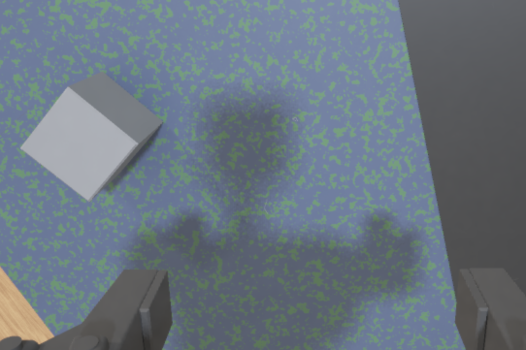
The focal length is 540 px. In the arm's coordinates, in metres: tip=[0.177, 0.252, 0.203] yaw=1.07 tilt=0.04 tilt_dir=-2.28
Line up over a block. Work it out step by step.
Block: at (91, 134)
Going straight down, the gripper lands at: (321, 154)
Error right in the image ≈ -0.090 m
Error up in the image ≈ 0.019 m
Image right, in the arm's axes = (cos(yaw), sin(yaw)) = (cos(1.07), sin(1.07)) = (0.480, 0.877)
Image up, in the arm's axes = (-sin(yaw), cos(yaw)) = (-0.877, 0.480)
Move = error right * image right + error up * image up = -0.090 * (0.480, 0.877) + 0.019 * (-0.877, 0.480) = (-0.060, -0.070) m
Goal = tip + move = (0.177, 0.252) + (-0.060, -0.070) = (0.117, 0.182) m
Length of the move = sqrt((-0.060)^2 + (-0.070)^2) = 0.092 m
Lined up before moving (within 0.02 m)? 0.092 >= 0.02, so no
